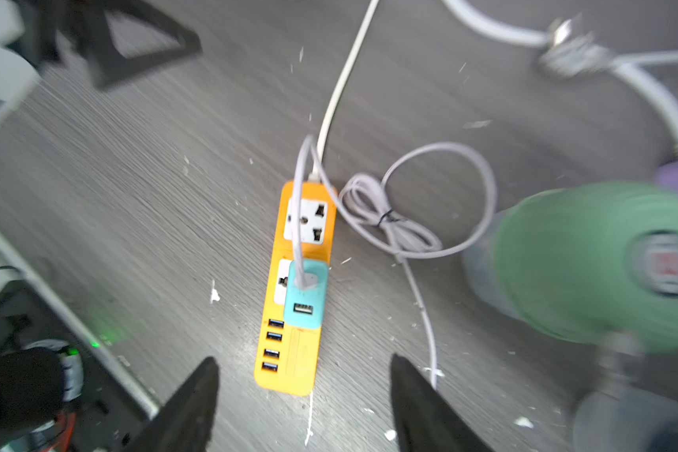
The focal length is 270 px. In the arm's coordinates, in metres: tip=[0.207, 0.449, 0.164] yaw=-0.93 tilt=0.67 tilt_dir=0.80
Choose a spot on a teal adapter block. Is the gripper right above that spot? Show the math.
Teal adapter block: pixel (305, 302)
Spot straight below the gripper: (330, 311)
Offset right in the image ≈ -0.014 m
Offset up in the image ≈ 0.014 m
Image right, in the arm's axes = (cos(yaw), sin(yaw)) = (cos(-0.93), sin(-0.93)) = (0.598, -0.802)
Image up, in the arm's axes = (-sin(yaw), cos(yaw)) = (0.802, 0.598)
Move = offset right × image right + offset up × image up = -0.014 × (0.598, -0.802) + 0.014 × (0.802, 0.598) = (0.003, 0.020) m
New position = tip + move = (0.207, 0.449) + (0.003, 0.020) = (0.210, 0.469) m
Length of the move = √(0.003² + 0.020²) = 0.02022 m
Lined up (within 0.02 m)? 0.02022 ≥ 0.02, so no
